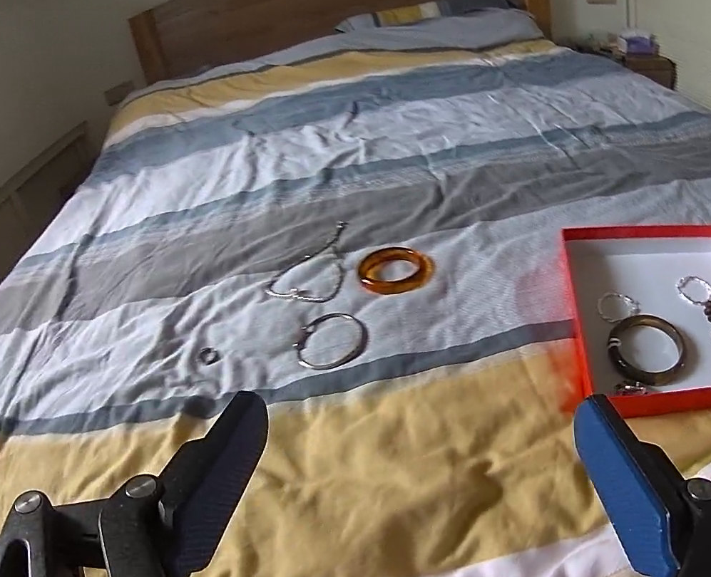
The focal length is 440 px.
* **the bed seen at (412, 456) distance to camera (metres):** 0.30
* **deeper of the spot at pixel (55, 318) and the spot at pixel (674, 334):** spot at pixel (55, 318)
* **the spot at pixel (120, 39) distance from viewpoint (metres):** 1.61
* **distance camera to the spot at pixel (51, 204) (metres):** 1.60
